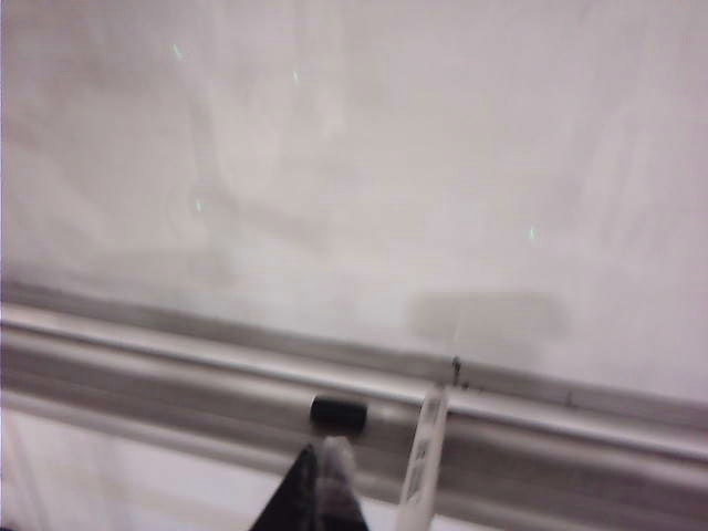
* **the marker at (424, 453) left-right relation to gripper:** Right
* **the tray at (166, 360) left/right of gripper:** Left
* **gripper advance to level with the marker at (424, 453):** 10.6cm
* **end effector approach distance the tray at (166, 360):** 20.5cm
